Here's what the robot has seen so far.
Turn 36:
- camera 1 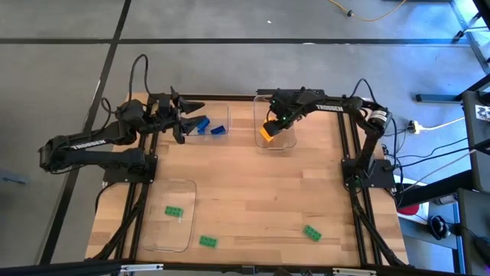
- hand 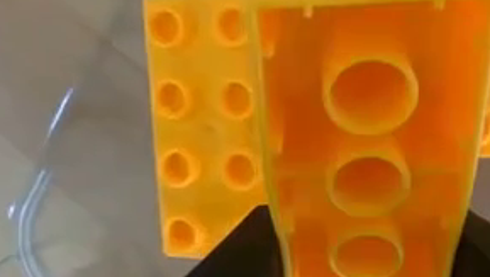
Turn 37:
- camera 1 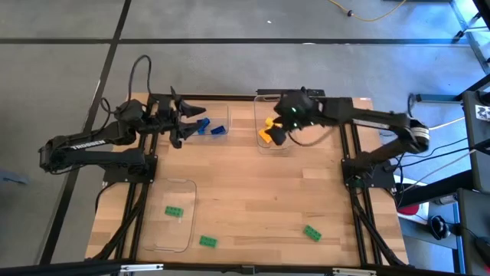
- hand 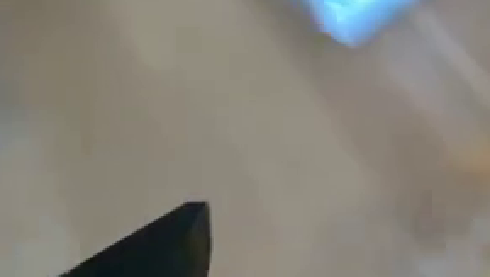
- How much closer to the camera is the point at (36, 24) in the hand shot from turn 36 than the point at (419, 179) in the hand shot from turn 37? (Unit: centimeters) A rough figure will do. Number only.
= 14
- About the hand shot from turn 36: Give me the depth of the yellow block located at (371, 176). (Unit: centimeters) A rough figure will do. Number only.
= 8
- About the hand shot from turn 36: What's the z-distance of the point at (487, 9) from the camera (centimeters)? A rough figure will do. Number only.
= 7
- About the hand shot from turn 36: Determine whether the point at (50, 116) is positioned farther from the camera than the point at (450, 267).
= yes
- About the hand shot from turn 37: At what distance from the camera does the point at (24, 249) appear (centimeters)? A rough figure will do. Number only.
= 39
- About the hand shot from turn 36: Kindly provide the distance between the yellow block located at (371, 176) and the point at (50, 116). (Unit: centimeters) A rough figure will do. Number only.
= 11
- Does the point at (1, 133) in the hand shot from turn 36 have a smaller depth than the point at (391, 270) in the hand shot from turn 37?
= yes
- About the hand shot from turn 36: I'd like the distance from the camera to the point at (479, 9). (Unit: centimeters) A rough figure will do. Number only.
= 7
